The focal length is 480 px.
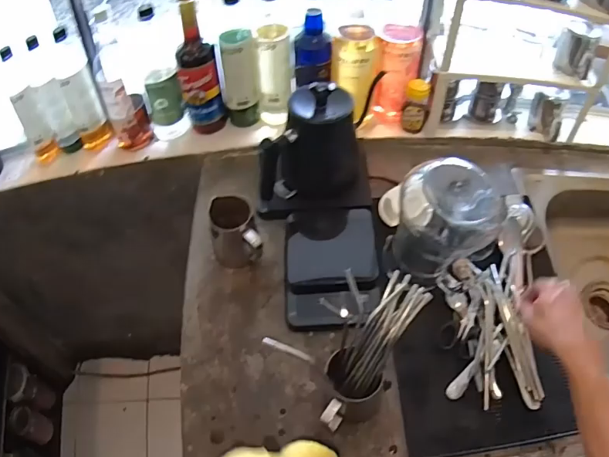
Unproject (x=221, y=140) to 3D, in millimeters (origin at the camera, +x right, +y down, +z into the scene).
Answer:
(-164, -171, 898)

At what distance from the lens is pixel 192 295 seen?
2.334ft

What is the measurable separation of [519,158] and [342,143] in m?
0.365

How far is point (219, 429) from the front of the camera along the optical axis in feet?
1.921

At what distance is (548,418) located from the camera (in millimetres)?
552

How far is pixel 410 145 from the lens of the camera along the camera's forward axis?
88.9cm

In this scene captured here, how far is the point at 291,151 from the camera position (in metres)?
0.766

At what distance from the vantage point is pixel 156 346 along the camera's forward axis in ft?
4.857

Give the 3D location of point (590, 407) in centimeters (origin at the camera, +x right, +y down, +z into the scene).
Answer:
(27.0, 16.8, 36.9)

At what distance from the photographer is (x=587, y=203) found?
2.709ft

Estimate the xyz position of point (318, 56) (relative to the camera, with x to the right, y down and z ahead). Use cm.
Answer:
(1.2, -29.7, 78.7)

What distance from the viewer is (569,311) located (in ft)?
1.437

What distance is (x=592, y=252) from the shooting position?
81.6 centimetres

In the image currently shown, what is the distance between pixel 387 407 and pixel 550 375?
0.784 ft
